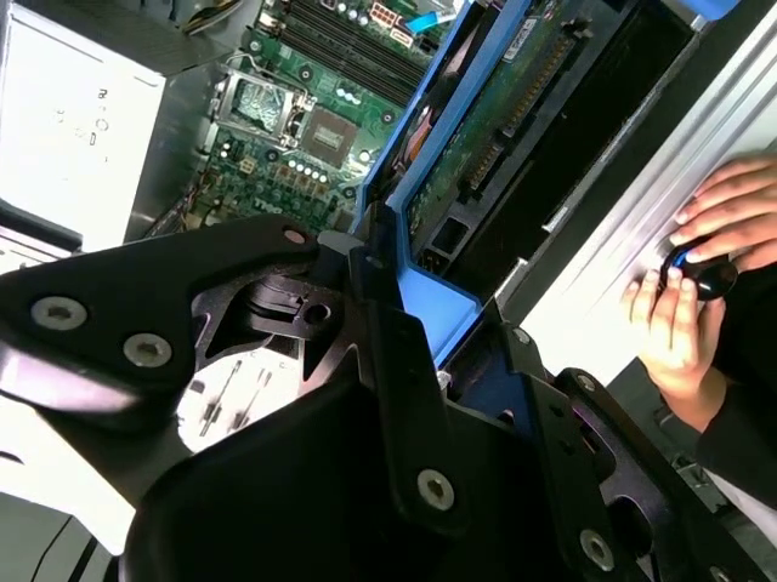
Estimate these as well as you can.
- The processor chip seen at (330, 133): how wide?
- 4.0 centimeters.
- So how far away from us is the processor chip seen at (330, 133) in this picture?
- 40.9 centimeters.
